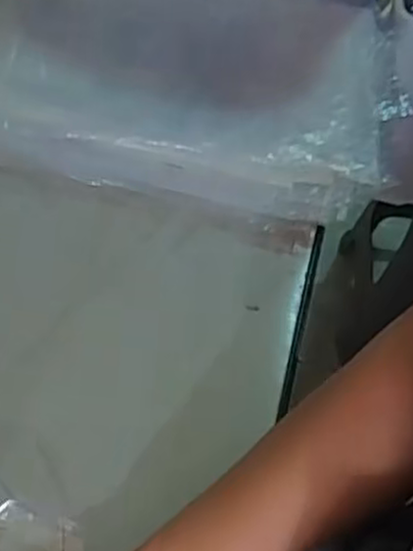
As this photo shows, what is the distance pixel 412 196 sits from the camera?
1024mm

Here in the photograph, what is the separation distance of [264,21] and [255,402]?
0.46 m

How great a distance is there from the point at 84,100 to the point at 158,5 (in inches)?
6.34

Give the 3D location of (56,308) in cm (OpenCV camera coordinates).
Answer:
(-12.9, 2.9, 62.2)

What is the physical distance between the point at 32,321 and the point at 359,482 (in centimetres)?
31.2

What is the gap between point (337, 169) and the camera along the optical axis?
0.70 metres

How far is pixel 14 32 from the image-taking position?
0.75 metres

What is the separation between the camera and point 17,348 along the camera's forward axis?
58.7 cm

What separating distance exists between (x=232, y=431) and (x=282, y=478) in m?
0.13

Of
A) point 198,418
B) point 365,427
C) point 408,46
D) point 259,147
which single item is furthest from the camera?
point 408,46

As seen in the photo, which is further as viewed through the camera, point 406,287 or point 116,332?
point 406,287

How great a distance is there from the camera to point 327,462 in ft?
1.34

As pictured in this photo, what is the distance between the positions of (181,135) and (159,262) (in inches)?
5.08

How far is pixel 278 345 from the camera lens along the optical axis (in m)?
0.61

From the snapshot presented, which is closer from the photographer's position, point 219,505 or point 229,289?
point 219,505

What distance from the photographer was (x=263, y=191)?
2.253ft

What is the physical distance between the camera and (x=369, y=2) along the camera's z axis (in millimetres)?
853

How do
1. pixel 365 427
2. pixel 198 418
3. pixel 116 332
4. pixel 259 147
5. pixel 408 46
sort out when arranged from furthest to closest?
pixel 408 46 > pixel 259 147 > pixel 116 332 > pixel 198 418 > pixel 365 427

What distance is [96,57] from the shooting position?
75.9 cm

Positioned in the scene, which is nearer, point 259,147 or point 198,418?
point 198,418

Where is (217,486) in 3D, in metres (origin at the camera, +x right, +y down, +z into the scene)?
(0.006, 0.125, 0.435)

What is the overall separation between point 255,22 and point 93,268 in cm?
36.2

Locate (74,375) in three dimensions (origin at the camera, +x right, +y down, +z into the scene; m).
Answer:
(-0.105, 0.080, 0.579)
